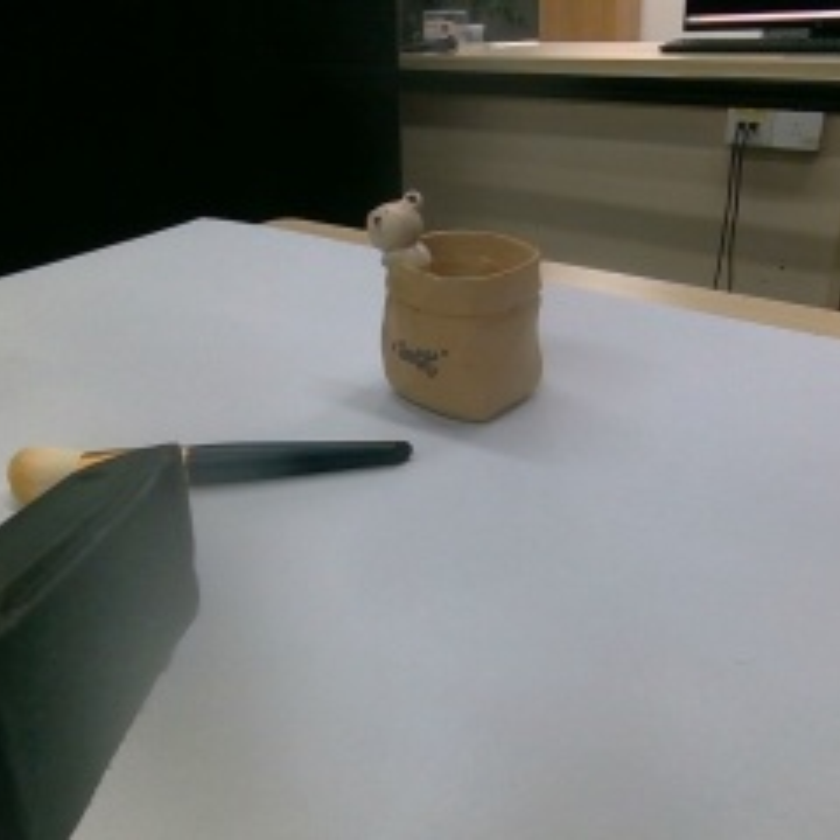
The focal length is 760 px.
With the camera turning leftward, would whatever is at the centre of the current view leave the shot later or earlier than the makeup brush at x=218, y=463?
Earlier

To turn away from the makeup brush at x=218, y=463, should the wrist camera pan left or right?
Right

